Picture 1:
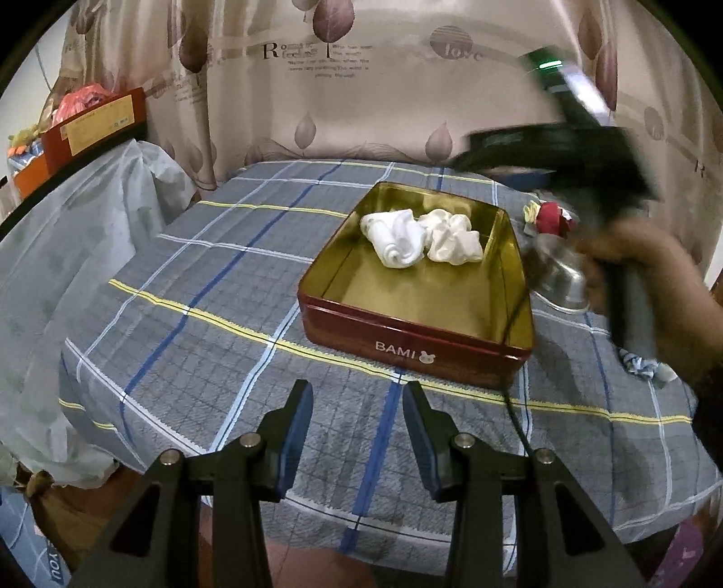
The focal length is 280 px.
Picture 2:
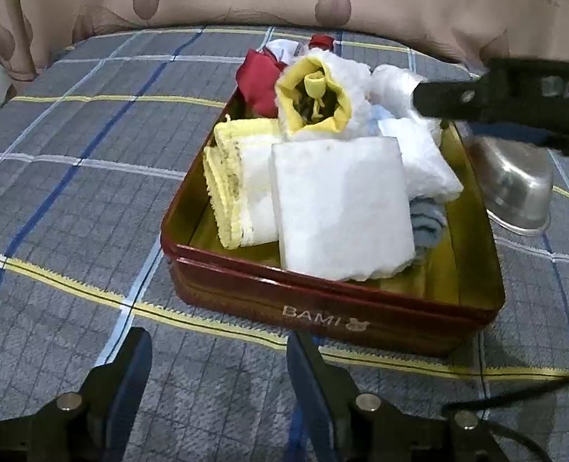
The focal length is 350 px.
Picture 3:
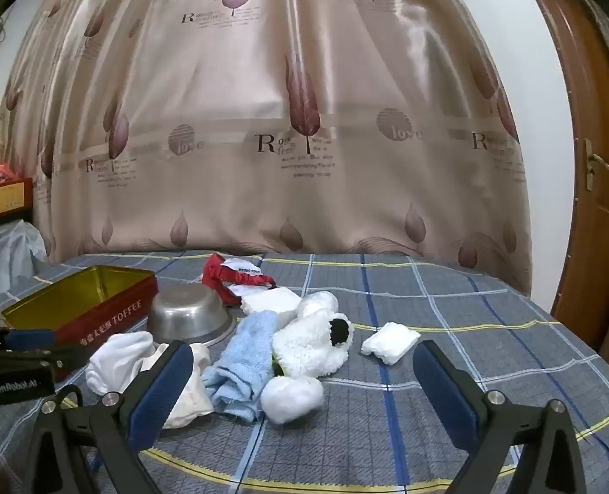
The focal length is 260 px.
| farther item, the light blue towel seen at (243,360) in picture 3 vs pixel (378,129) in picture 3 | pixel (378,129) in picture 3 |
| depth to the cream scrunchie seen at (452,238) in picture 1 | 28 cm |
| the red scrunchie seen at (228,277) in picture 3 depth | 36 cm |
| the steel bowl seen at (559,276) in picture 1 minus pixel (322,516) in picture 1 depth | 12 cm |
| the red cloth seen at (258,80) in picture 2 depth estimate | 23 cm |
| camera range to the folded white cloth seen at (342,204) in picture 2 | 17 cm |
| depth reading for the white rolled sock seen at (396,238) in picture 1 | 27 cm |
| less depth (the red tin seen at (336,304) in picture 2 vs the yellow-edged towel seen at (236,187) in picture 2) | the red tin |
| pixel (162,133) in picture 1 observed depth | 55 cm |
